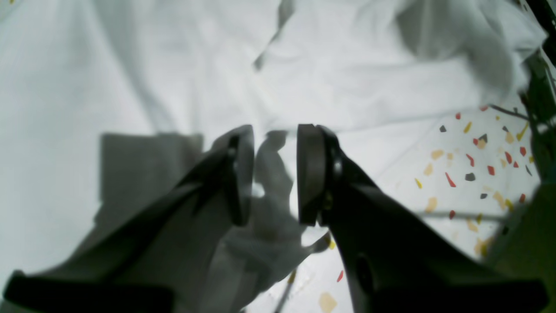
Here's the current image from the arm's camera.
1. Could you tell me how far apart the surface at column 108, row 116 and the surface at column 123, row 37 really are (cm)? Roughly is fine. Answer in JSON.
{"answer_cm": 5}
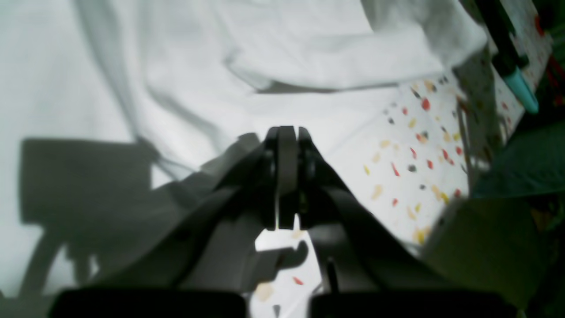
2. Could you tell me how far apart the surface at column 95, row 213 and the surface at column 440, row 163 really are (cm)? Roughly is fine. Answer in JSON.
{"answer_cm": 27}
